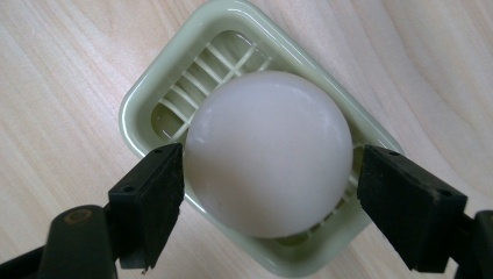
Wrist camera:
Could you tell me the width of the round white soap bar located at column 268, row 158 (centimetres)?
5.6 centimetres
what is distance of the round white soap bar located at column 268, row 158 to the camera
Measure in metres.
0.090 metres
